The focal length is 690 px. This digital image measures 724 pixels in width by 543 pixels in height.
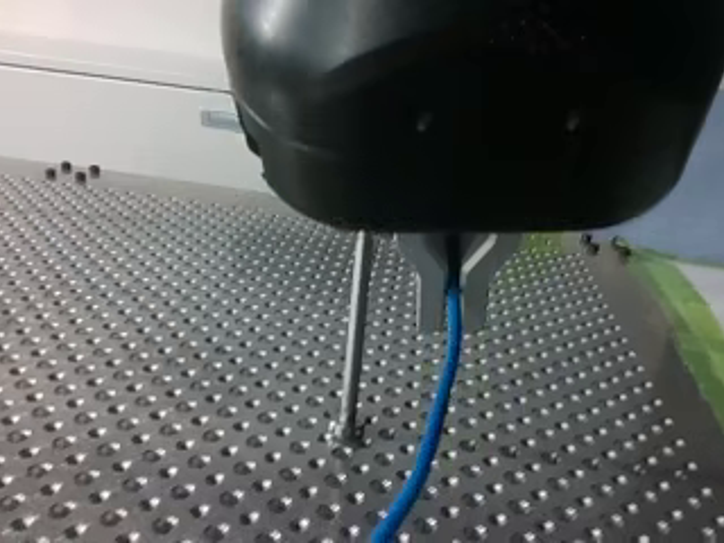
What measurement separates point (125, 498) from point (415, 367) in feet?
0.592

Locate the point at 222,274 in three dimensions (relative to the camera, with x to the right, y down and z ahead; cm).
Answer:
(-10.0, 0.3, 50.3)

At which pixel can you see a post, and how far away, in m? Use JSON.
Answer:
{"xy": [356, 340], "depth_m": 0.313}

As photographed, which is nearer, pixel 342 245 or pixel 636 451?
pixel 636 451

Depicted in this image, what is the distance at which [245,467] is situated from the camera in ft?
0.999

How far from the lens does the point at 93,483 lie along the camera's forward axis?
28.4 cm

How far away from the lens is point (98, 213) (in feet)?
1.968

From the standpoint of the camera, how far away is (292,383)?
1.214 ft

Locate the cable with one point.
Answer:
(435, 417)

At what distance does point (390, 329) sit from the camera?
446 millimetres

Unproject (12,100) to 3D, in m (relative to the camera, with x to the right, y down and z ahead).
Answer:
(-0.580, -0.284, 1.190)

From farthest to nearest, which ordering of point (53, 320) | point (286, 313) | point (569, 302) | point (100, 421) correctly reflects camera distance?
point (569, 302) → point (286, 313) → point (53, 320) → point (100, 421)

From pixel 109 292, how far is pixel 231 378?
0.135 meters

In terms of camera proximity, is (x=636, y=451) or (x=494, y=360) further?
(x=494, y=360)

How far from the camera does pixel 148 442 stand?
0.313 m

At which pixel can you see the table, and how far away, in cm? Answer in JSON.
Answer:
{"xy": [136, 340], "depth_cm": 39.9}

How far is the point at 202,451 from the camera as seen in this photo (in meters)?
0.309

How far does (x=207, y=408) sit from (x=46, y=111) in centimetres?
101.6

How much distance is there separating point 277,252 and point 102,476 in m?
0.290

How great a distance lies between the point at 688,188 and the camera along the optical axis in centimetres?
86.9
